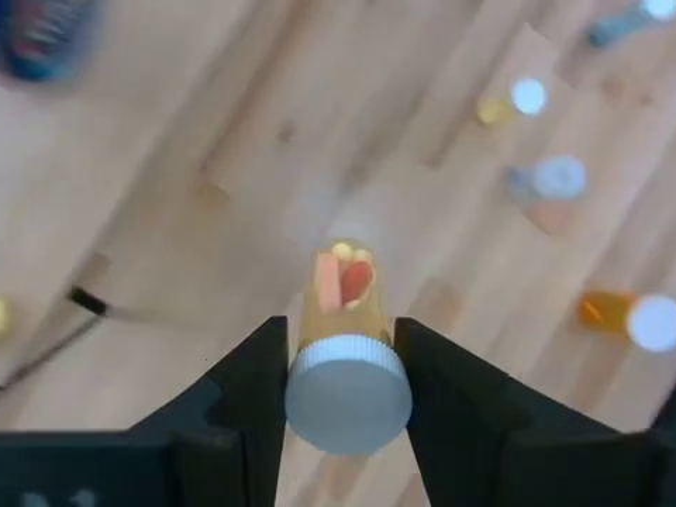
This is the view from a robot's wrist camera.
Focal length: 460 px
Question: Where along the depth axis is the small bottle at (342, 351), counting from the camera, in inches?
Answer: roughly 3.5 inches

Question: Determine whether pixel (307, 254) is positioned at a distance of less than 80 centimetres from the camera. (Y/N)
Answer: Y

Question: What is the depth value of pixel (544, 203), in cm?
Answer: roughly 42.9 centimetres

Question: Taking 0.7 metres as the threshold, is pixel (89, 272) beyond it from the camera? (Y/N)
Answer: N

